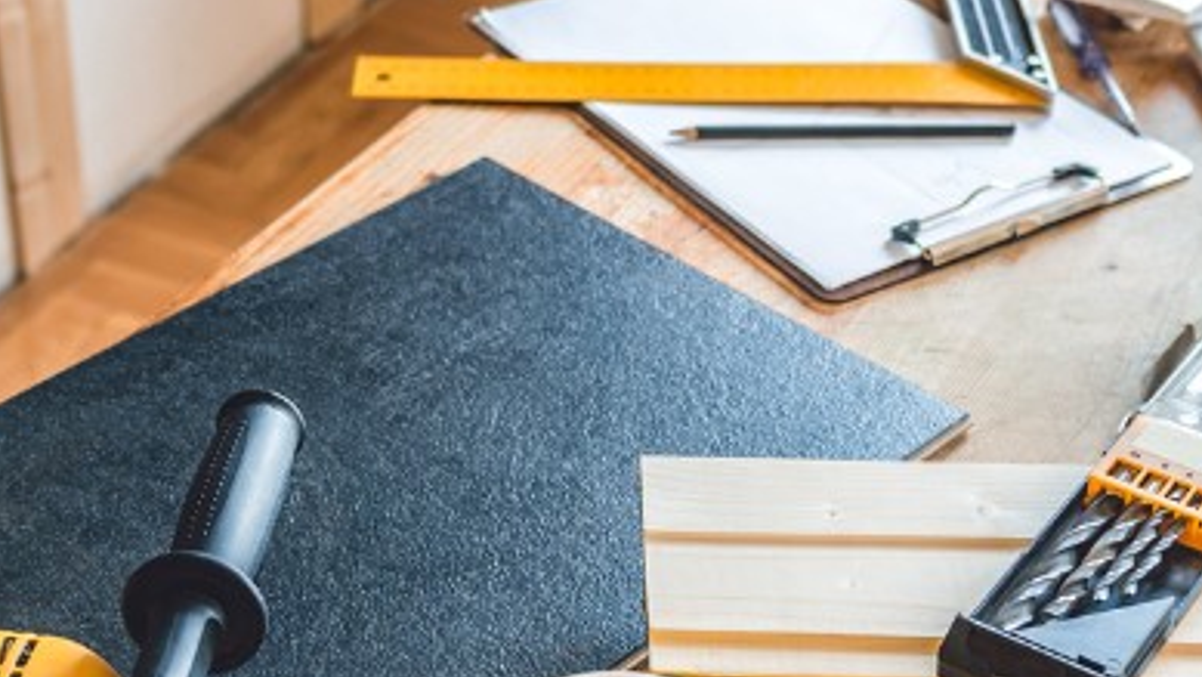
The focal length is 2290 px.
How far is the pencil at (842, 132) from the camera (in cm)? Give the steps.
Opposite edges: (672, 132), (1015, 130)
Actual size parallel to the image plane ≈ 21.0 cm
Size in pixels = √((1015 − 672)² + (132 − 130)²) = 343 px
Depth = focal length × actual size ÷ size in pixels = 2290 × 21.0 ÷ 343 = 140.2 cm
